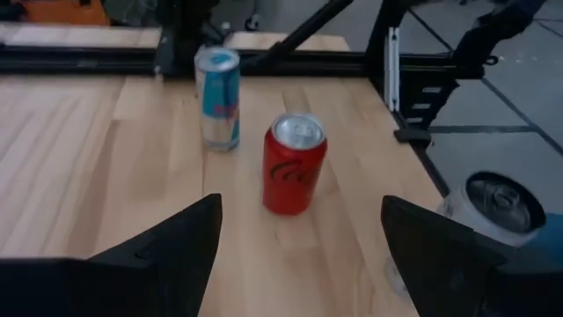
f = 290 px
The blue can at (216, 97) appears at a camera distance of 34.7 cm.
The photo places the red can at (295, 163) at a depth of 27.9 cm.
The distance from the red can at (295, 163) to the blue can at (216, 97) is 14.0 cm.
